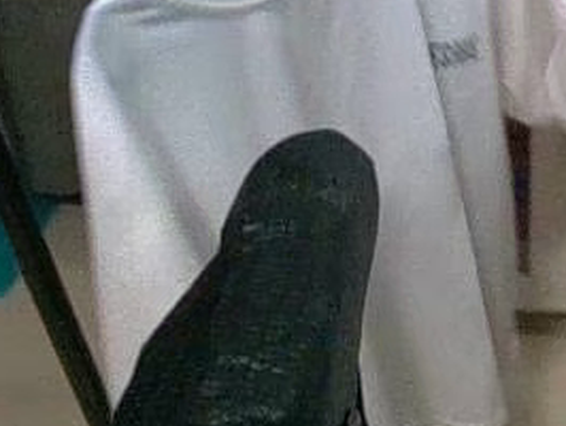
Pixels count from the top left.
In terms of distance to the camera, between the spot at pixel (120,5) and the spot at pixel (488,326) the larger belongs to the spot at pixel (488,326).
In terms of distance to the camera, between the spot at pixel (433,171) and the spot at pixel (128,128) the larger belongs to the spot at pixel (433,171).
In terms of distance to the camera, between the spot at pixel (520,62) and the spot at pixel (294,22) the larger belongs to the spot at pixel (520,62).
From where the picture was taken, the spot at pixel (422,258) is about 63 centimeters away.
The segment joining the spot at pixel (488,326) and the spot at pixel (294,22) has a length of 35 centimeters.
